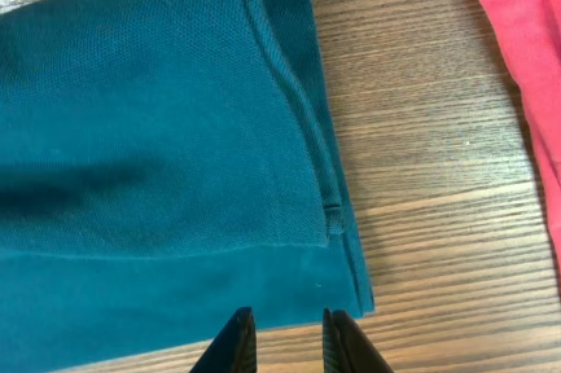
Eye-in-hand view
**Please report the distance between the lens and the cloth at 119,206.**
about 17.4cm

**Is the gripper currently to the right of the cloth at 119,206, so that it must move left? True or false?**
true

